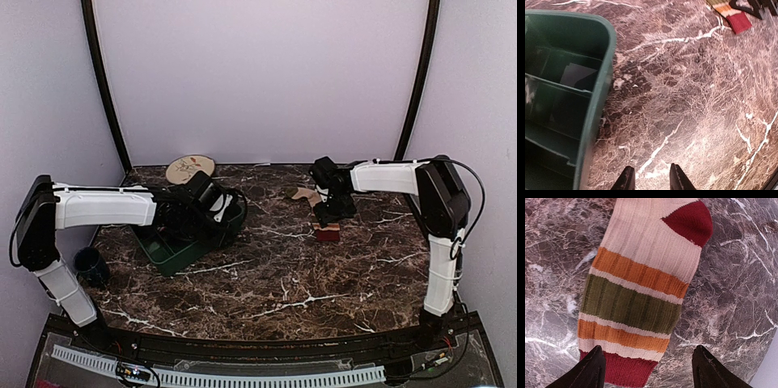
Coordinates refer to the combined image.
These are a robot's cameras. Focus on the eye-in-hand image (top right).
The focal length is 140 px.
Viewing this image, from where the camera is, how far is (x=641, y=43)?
0.644 ft

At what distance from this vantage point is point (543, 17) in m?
0.100

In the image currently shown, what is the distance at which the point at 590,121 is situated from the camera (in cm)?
9.2

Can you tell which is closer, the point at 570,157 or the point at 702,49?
the point at 570,157

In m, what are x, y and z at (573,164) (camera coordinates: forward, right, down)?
(0.090, -0.060, 0.054)

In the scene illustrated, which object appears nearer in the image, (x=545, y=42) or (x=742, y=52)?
(x=545, y=42)

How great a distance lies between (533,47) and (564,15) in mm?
117

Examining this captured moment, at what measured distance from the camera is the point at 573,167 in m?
0.156

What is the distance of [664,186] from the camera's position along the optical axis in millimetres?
173

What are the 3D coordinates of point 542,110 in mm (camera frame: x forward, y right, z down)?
(158, -152, 22)

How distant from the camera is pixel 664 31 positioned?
0.205m

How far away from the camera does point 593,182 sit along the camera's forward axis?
160 mm

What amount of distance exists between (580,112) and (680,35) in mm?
184

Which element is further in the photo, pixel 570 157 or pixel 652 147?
pixel 652 147

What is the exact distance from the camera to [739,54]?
22.4cm

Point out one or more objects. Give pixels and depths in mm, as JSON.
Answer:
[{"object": "green bin", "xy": [591, 120], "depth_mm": 92}, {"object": "sock", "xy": [734, 18], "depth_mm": 228}]

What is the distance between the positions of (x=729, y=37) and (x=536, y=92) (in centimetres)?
33.5

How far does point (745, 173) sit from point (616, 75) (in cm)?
27.9
